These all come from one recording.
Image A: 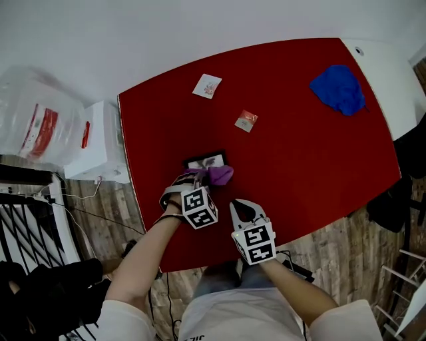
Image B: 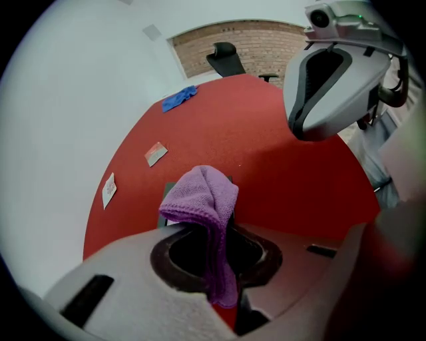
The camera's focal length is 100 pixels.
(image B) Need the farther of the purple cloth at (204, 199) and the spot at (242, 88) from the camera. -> The spot at (242, 88)
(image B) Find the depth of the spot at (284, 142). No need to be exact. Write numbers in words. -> Seventeen centimetres
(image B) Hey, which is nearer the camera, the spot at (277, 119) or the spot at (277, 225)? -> The spot at (277, 225)
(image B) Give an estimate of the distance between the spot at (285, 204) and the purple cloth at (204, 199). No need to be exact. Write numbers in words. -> Eleven centimetres
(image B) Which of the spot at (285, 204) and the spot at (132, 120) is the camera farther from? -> The spot at (132, 120)
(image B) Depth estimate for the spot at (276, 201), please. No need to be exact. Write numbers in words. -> Twelve centimetres
